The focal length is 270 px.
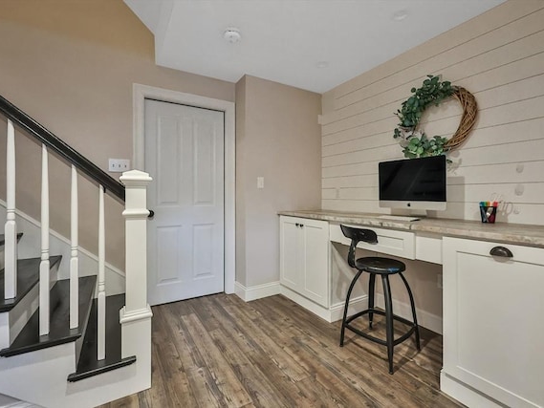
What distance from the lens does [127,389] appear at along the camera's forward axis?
147 cm

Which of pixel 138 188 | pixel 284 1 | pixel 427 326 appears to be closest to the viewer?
pixel 138 188

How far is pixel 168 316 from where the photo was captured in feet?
7.90

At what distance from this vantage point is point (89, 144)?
7.61ft

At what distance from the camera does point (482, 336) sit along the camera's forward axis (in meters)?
1.28

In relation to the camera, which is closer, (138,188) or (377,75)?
(138,188)

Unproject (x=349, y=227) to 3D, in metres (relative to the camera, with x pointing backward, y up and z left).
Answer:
(-1.89, -0.17, -0.56)

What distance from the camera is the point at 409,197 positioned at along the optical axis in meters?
1.98

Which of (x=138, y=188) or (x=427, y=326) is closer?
(x=138, y=188)

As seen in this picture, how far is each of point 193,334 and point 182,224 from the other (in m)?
1.09

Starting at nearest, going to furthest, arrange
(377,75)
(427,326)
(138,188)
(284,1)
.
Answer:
1. (138,188)
2. (284,1)
3. (427,326)
4. (377,75)

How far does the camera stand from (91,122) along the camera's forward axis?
7.62ft

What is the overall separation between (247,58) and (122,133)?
1313mm

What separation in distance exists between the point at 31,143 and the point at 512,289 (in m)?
3.25

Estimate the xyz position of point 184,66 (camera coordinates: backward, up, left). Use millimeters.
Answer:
(-2607, 1335, 841)

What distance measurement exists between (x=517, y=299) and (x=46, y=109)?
3.29 meters

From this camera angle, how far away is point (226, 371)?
1654mm

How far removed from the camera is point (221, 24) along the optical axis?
199cm

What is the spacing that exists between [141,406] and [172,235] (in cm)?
154

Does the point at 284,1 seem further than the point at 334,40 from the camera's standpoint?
No

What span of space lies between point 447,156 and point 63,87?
123 inches

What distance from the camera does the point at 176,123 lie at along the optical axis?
270cm

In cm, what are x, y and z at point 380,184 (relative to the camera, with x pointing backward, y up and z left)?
(-223, 16, -93)
